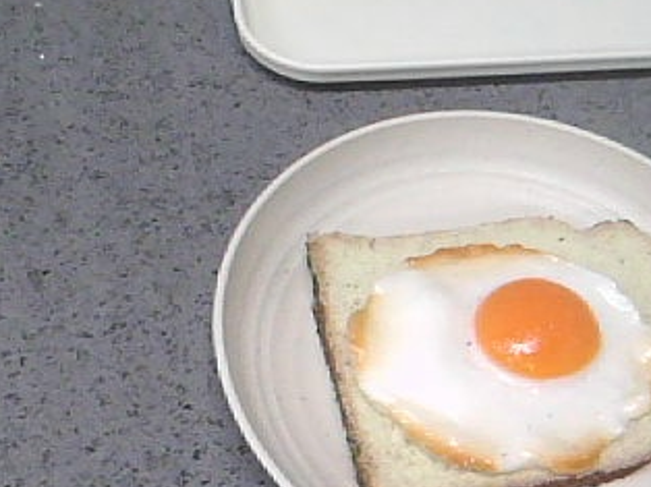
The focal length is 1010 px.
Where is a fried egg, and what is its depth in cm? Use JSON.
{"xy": [508, 357], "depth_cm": 32.6}
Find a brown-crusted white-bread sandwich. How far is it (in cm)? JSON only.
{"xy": [407, 481], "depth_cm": 30.7}
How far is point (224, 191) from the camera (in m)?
0.386
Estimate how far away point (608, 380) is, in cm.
32.9
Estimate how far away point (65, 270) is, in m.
0.357
